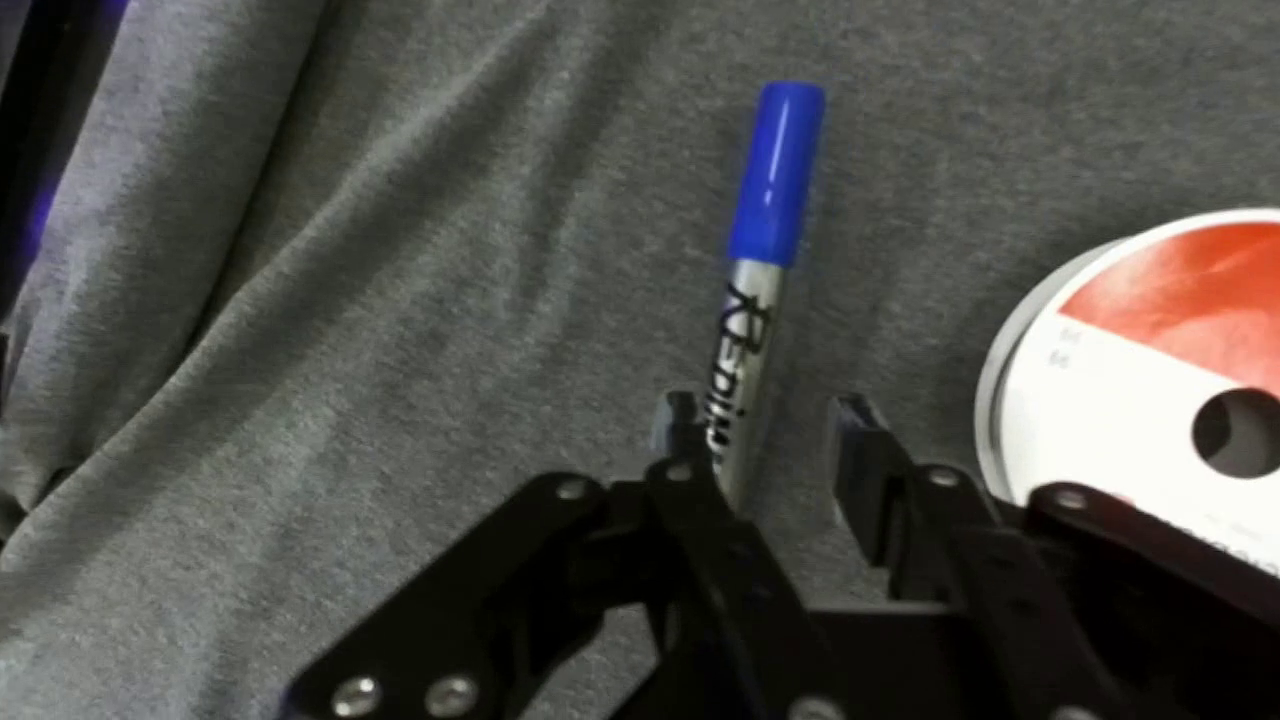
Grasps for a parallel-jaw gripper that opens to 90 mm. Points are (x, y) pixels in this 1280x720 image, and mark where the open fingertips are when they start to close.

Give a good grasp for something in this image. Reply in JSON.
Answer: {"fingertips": [[689, 286], [823, 308]]}

